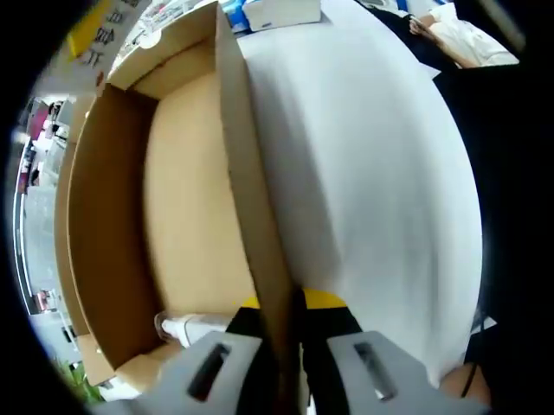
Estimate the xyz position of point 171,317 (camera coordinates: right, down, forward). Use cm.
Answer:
(-10.4, 9.6, 11.6)

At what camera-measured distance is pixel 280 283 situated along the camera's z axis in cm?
9.1

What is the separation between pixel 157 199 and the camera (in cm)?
14.3

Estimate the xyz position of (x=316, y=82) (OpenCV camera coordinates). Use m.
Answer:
(0.026, -0.119, 0.140)

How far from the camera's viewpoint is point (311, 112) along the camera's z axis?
137 millimetres

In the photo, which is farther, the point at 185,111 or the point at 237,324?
the point at 185,111

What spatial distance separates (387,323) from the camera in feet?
0.37

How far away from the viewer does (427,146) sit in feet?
0.40

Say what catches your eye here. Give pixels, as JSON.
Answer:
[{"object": "white box", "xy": [280, 12]}]

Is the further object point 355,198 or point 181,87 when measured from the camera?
point 181,87

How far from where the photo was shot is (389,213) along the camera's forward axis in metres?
0.12

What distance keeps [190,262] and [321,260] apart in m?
0.11

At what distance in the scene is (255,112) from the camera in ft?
0.47

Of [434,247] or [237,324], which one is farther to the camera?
[434,247]

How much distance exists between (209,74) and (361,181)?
204mm

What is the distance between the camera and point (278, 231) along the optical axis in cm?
13.1

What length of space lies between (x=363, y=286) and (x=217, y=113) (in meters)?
0.20
